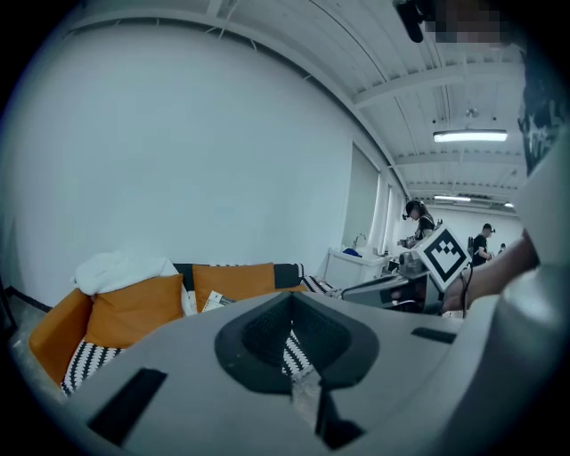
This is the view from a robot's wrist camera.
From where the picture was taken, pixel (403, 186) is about 3260 mm away.
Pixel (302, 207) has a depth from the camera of 1217 mm.
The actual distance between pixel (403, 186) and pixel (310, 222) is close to 4034 mm.
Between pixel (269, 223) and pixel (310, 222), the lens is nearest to pixel (269, 223).
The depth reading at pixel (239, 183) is 880 mm.
